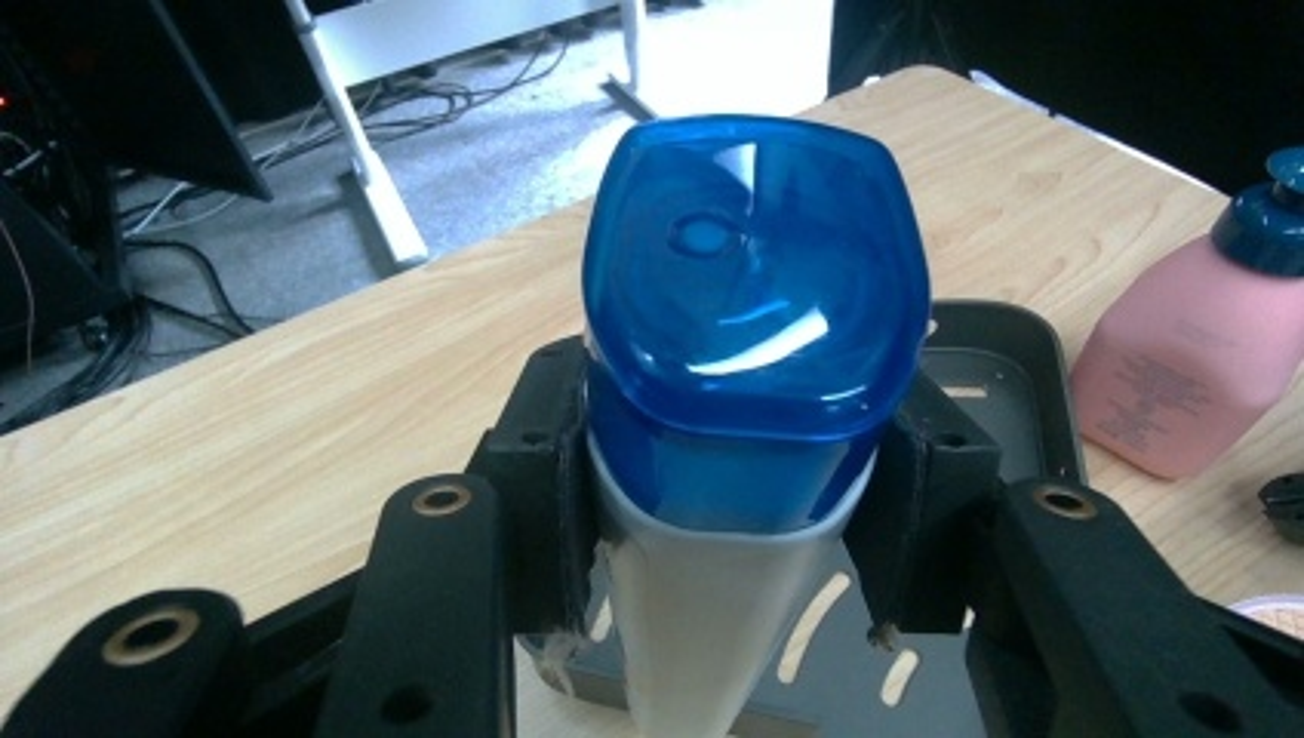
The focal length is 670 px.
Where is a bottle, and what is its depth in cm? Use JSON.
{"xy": [1191, 352], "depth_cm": 26.9}
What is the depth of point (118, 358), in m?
1.309
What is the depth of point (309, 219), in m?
1.581
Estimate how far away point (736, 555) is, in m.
0.082
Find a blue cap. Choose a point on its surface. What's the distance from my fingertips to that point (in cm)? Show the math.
Where the fingertips would meet: at (709, 414), depth ~ 11.4 cm
Blue cap: at (758, 272), depth ~ 7.5 cm
Forward = object depth - fingertip depth = 7.5 - 11.4 = -3.9 cm
Right of the fingertips ~ 0.2 cm
Down from the fingertips ~ -1.8 cm
Distance = sqrt(forward**2 + right**2 + down**2) = sqrt((-3.9)**2 + 0.2**2 + (-1.8)**2) = 4.3 cm
